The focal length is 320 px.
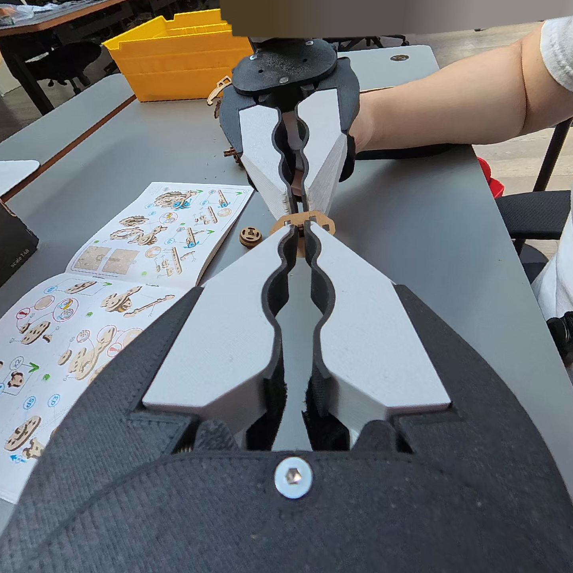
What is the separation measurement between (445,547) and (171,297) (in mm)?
249

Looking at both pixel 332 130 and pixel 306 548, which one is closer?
pixel 306 548

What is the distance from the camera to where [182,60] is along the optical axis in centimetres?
51.6

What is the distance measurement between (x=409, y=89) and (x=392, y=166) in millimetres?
79

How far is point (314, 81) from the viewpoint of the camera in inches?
7.54

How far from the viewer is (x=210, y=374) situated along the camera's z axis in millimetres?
74

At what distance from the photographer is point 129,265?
0.30 metres

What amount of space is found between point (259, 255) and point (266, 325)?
3.4 centimetres

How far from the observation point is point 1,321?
0.27 metres

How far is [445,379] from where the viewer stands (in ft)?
0.23

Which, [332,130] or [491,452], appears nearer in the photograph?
[491,452]

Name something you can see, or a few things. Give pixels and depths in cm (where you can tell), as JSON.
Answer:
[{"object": "wooden disc", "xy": [322, 224]}, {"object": "open instruction booklet", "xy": [87, 307], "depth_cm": 26.7}, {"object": "yellow bin", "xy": [177, 59], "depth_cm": 51.6}]

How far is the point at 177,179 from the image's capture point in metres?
0.40

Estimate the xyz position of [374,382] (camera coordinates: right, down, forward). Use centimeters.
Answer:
(1.9, 2.0, 7.0)

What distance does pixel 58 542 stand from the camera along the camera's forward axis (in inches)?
1.95

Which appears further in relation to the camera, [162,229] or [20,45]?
[20,45]

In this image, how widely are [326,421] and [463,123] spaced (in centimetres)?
31.5

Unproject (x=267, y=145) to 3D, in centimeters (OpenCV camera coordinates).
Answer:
(-1.1, -8.2, 17.7)
